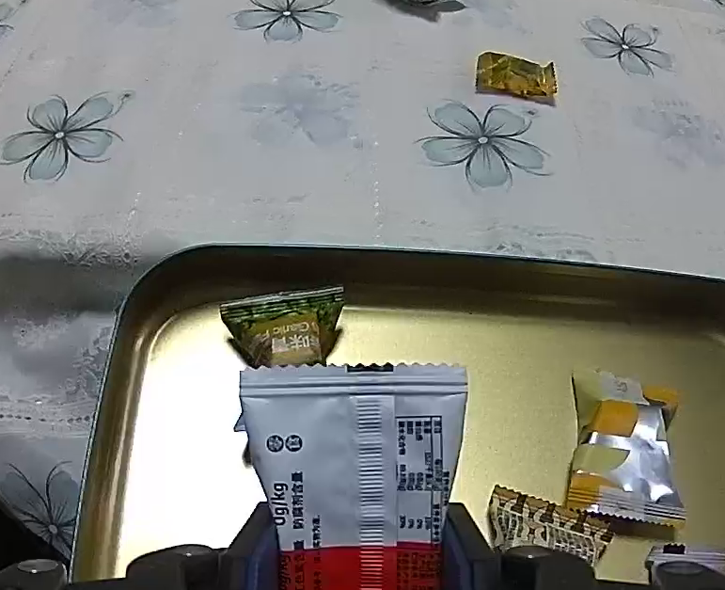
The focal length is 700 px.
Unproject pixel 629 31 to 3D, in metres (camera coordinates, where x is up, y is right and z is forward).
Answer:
(0.209, 0.206, 0.494)

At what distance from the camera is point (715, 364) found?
31.2cm

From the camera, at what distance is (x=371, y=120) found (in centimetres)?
40.3

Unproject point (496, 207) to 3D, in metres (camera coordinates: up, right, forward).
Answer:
(0.047, 0.070, 0.366)

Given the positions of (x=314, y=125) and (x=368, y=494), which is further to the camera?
(x=314, y=125)

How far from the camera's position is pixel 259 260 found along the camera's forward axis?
0.298 meters

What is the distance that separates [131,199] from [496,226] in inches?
7.56

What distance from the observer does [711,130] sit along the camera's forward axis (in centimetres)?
43.0

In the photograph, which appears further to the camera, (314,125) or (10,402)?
(314,125)

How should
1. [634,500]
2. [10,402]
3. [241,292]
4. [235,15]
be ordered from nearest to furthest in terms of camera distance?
[634,500] < [241,292] < [10,402] < [235,15]

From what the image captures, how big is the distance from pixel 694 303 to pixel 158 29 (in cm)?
38.2

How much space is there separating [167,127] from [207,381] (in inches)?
6.89

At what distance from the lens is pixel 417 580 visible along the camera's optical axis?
132mm

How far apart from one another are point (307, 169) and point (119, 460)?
0.186 meters

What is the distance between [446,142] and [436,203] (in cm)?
5.0

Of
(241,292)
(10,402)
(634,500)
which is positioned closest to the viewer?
(634,500)

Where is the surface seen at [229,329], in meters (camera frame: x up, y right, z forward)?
(-0.014, -0.056, 0.294)

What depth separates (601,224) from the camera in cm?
36.7

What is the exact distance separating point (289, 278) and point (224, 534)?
0.370 ft

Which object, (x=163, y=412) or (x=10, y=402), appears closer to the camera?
(x=163, y=412)

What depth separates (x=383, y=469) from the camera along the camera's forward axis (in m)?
0.135

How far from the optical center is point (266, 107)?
1.331 feet

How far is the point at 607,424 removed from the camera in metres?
0.274
